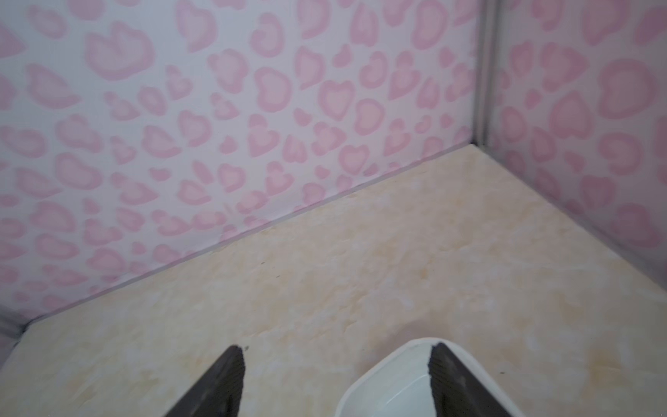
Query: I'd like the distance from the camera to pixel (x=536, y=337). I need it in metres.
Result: It's about 0.310 metres away.
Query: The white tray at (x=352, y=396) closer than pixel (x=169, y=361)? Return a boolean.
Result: true
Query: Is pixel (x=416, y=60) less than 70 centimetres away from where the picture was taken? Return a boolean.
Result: true
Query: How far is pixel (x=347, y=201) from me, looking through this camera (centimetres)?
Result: 58.0 centimetres or so.
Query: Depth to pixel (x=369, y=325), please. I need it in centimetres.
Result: Depth: 37.9 centimetres.
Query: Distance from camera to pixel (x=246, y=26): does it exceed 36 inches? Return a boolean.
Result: false
